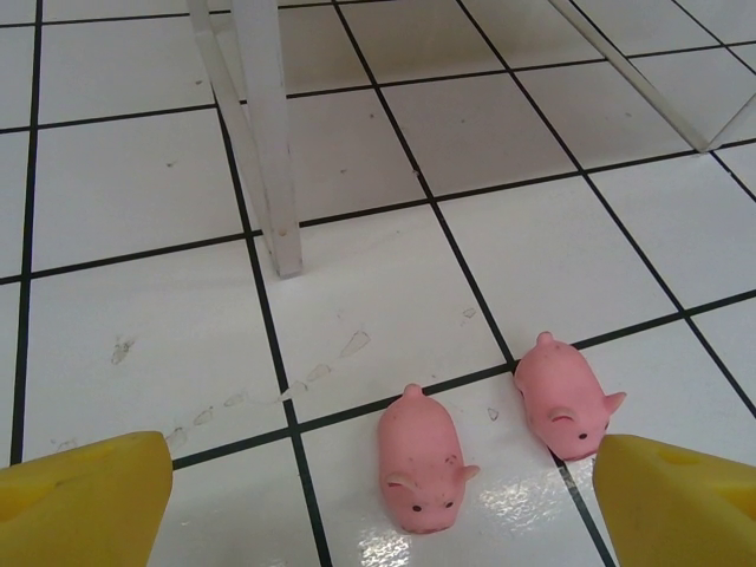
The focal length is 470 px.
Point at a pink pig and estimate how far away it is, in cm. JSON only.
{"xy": [423, 471], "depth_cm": 15.9}
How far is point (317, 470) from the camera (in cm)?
18.0
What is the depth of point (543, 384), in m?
0.184
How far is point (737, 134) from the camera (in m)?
0.318
